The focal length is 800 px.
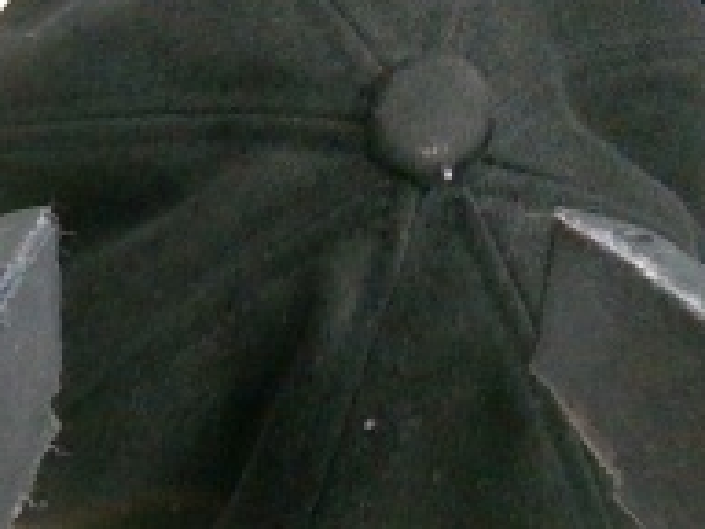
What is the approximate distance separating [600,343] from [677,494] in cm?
1.8

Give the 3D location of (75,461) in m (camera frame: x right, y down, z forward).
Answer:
(-0.051, 0.036, 0.144)

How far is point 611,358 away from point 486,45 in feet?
0.250

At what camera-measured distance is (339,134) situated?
13.8 centimetres

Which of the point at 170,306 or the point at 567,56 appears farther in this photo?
the point at 567,56

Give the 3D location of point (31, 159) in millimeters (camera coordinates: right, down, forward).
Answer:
(-59, -19, 139)

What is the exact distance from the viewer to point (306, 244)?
0.450 feet

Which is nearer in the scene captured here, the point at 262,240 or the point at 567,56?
the point at 262,240

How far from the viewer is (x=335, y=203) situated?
137 millimetres

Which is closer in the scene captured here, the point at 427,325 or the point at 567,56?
the point at 427,325

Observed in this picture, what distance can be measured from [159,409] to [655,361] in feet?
0.284

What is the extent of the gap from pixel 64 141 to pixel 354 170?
53 millimetres

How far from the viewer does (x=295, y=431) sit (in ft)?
0.452

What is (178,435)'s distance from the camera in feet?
0.468

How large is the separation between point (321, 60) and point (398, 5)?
1.9 centimetres

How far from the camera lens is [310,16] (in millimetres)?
140

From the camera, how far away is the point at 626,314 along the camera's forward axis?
0.090m

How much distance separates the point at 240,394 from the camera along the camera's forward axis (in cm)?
14.2

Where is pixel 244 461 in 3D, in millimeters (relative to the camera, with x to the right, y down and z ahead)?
(-20, 35, 144)

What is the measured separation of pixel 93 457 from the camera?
14.4cm

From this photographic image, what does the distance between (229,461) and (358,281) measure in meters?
0.041
